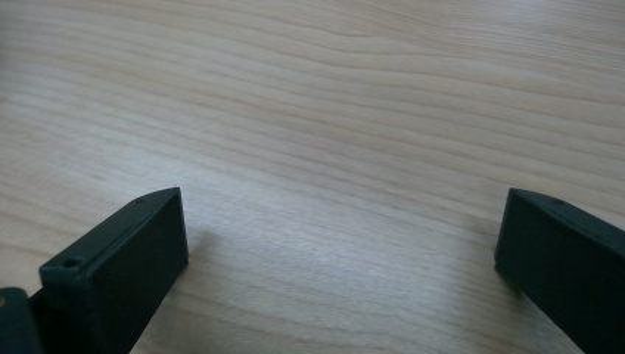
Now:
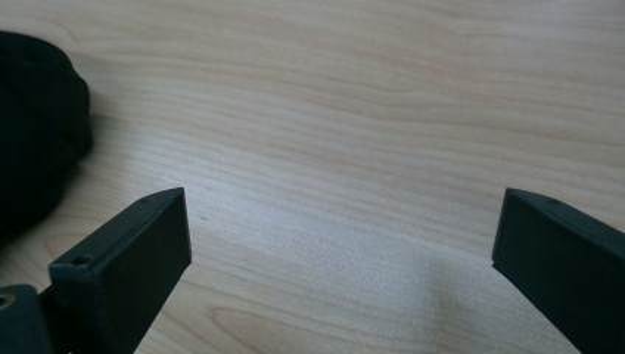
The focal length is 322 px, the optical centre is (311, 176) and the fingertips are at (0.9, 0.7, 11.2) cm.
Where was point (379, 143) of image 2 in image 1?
[330, 92]
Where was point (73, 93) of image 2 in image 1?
out of view
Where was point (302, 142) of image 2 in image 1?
[235, 88]
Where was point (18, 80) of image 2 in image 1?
out of view
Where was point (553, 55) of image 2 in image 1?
[529, 6]
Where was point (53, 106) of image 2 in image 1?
out of view
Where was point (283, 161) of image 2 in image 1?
[209, 110]
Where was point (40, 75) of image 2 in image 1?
out of view
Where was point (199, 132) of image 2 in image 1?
[105, 73]
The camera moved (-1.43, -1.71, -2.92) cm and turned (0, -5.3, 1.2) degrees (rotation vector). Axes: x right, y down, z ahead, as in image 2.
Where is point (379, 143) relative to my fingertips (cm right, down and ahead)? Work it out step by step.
Match in image 1: (330, 92)
Lens distortion: small
Corrected for the turn = (330, 92) rotated by (0, 5.3, -1.2) degrees = (358, 90)
Disparity in y = 90 - 143 = -53 px
Pixels from centre = 90 - 176 = -86 px
Depth = (focal length · move down - pixels from centre · move ahead) / disparity = (322 · (-1.71) - (-86) · (-2.92)) / (-53) = (-550.62 - 251.12) / (-53) = -801.74 / (-53) = 15.1 cm
Right of the camera = (x - centre x) · depth / focal length = (379 - 311) · 15.1 / 322 = 3.2 cm
Down from the camera = (y - centre y) · depth / focal length = (143 - 176) · 15.1 / 322 = -1.5 cm
From the fingertips = (right, down, depth) - fingertips = (3.2, -1.5, 15.1) - (0.9, 0.7, 11.2) = (2.3, -2.2, 3.9) cm
Between the fingers? no
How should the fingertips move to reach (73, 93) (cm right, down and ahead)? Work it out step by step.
Match in image 1: out of view, so can't triangulate
Estimated depth ≈ 15.7 cm
Right of the camera ≈ -11.8 cm
Down from the camera ≈ -4.1 cm
From the fingertips = (right, down, depth) - fingertips = (-11.8, -4.1, 15.7) - (0.9, 0.7, 11.2) = (-12.7, -4.8, 4.5) cm
Between the fingers? no
